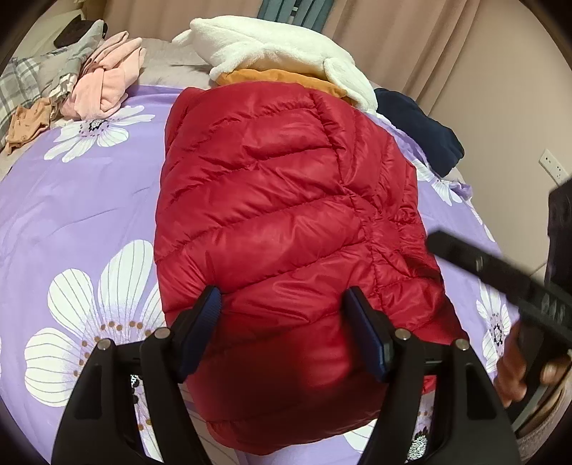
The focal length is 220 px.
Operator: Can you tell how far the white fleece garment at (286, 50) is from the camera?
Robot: Depth: 34.0 cm.
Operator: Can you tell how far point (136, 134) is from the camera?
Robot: Depth: 27.9 cm.
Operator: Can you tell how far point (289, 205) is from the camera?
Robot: Depth: 11.7 cm.
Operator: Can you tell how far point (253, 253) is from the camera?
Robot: Depth: 10.8 cm.
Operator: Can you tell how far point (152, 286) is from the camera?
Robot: Depth: 16.3 cm.
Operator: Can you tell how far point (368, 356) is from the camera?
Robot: Depth: 7.4 cm.
